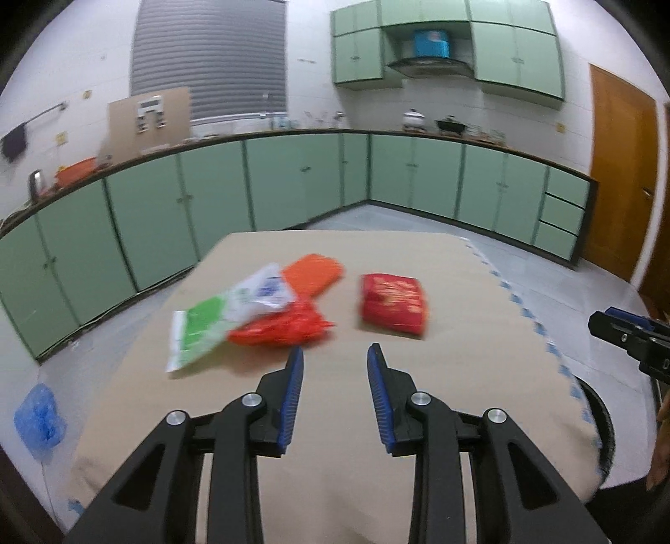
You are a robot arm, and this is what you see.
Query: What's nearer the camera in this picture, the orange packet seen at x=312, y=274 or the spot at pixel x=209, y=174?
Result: the orange packet seen at x=312, y=274
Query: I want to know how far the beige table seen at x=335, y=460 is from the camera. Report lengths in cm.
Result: about 16.8 centimeters
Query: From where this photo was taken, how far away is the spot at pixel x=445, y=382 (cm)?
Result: about 22.9 centimeters
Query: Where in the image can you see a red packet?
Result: x=394, y=304
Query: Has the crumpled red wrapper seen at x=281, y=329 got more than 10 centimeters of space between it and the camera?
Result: yes
